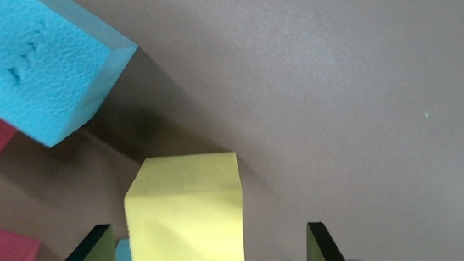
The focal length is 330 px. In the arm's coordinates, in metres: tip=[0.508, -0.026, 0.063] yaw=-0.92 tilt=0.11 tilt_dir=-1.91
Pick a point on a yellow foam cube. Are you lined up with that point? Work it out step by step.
Yellow foam cube: at (186, 219)
Where the gripper would land: (211, 218)
Error right in the image ≈ -0.013 m
Error up in the image ≈ 0.000 m
Image right, in the arm's axes = (cos(yaw), sin(yaw)) = (cos(-0.92), sin(-0.92)) = (0.606, -0.796)
Image up, in the arm's axes = (-sin(yaw), cos(yaw)) = (0.796, 0.606)
Move = error right × image right + error up × image up = -0.013 × (0.606, -0.796) + 0.000 × (0.796, 0.606) = (-0.008, 0.010) m
New position = tip + move = (0.508, -0.026) + (-0.008, 0.010) = (0.500, -0.016) m
Length of the move = √((-0.008)² + 0.010²) = 0.013 m
Lined up (within 0.02 m)? 0.013 < 0.02, so yes
